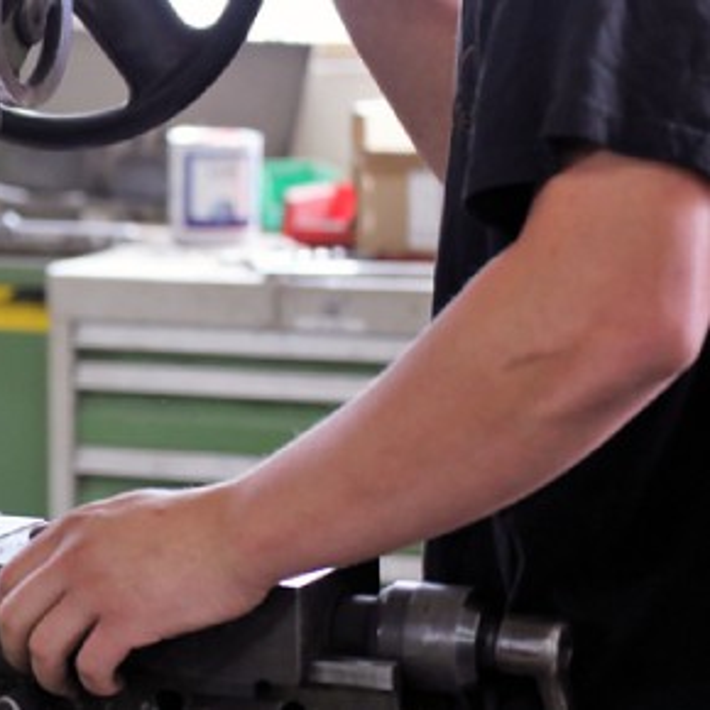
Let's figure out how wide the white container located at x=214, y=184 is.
Roughly 0.11 meters.

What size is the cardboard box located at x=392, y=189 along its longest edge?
Looks like 0.19 meters.

